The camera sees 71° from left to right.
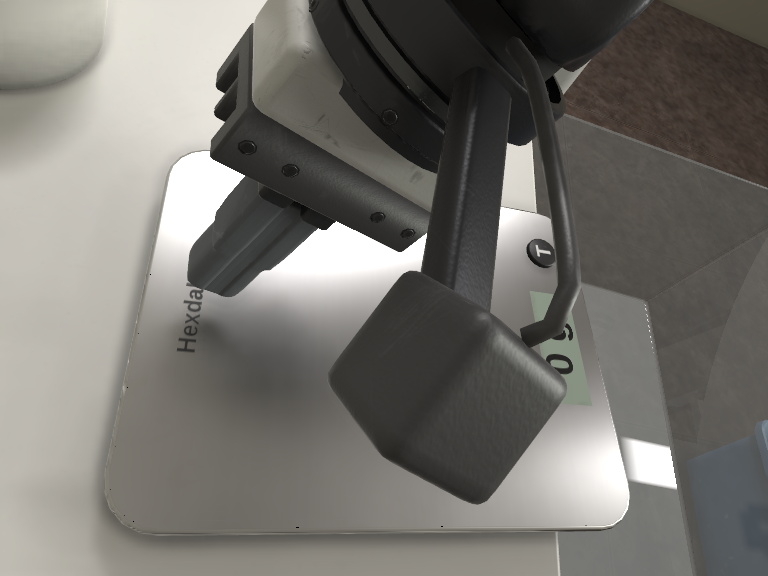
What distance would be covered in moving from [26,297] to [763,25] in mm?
3522

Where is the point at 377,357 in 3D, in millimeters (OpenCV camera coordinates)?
(-1, 10, 78)

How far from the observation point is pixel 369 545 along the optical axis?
214 millimetres

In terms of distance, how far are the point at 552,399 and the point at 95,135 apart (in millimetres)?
263

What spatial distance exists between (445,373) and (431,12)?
2.89 inches

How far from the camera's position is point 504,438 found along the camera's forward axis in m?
0.075

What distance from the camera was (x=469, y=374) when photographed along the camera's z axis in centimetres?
6.9

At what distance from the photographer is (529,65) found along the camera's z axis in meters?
0.100

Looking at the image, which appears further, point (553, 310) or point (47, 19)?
point (47, 19)

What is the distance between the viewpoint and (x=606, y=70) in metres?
2.183

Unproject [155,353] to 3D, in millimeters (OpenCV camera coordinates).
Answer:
(-87, 25, 204)

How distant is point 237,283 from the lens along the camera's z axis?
19.5 centimetres

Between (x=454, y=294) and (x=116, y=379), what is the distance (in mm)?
183

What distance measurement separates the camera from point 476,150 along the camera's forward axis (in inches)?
3.83

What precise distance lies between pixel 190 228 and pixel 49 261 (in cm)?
5.9

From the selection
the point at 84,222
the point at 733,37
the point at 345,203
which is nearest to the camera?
the point at 345,203

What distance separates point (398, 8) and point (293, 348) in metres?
0.149

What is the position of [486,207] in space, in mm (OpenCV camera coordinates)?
(18, -14, 95)

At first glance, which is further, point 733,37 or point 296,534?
point 733,37

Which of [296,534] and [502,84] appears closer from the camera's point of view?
[502,84]

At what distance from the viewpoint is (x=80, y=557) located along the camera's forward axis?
7.19 inches

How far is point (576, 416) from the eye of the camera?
0.253 m

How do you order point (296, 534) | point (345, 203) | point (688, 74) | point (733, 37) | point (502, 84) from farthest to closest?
1. point (733, 37)
2. point (688, 74)
3. point (296, 534)
4. point (345, 203)
5. point (502, 84)
